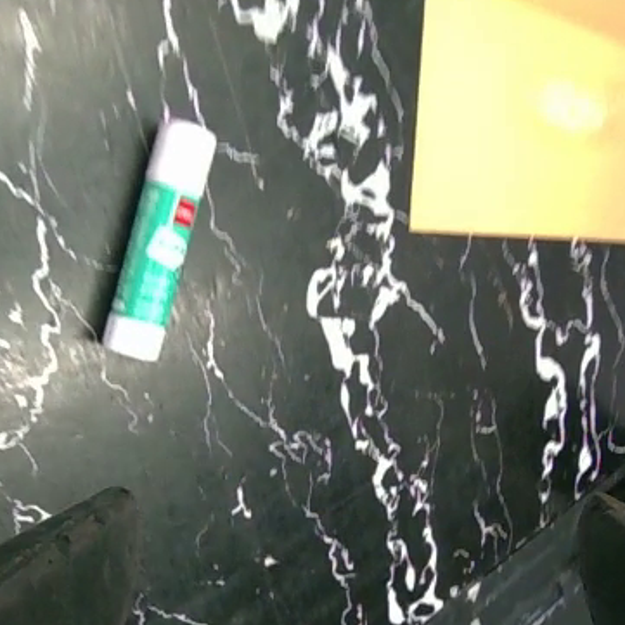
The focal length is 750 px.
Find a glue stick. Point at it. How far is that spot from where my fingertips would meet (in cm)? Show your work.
Where the fingertips would meet: pixel (355, 500), depth ≈ 14.9 cm
Glue stick: pixel (179, 165), depth ≈ 25.3 cm
Ahead = object depth − fingertip depth = 25.3 − 14.9 = 10.4 cm
Right of the fingertips ≈ -6.1 cm
Down from the fingertips ≈ -10.1 cm
Straight-line distance = √(ahead² + right² + down²) = √(10.4² + (-6.1)² + (-10.1)²) = 15.7 cm
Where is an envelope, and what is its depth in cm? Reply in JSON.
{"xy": [551, 61], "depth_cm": 39.1}
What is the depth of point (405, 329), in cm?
36.7
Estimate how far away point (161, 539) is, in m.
0.303
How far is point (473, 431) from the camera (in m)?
0.420
